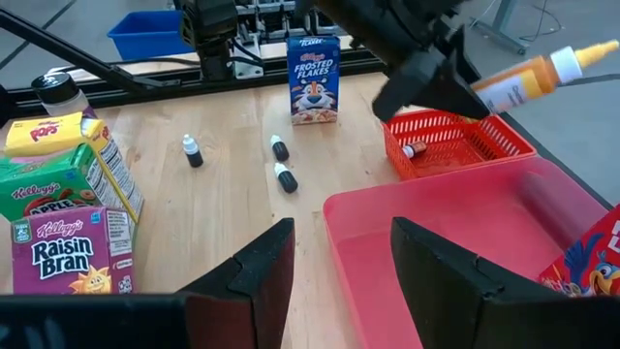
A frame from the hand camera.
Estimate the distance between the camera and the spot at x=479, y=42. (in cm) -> 264.2 cm
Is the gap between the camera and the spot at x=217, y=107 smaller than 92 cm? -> yes
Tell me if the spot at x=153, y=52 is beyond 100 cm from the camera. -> yes
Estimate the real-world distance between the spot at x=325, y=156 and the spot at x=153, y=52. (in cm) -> 196.8 cm
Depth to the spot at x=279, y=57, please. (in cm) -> 62.3 cm
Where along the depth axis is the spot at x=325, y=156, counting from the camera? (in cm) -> 44.6 cm
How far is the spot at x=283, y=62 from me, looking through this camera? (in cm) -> 61.0 cm
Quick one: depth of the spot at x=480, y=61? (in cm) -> 240.5 cm
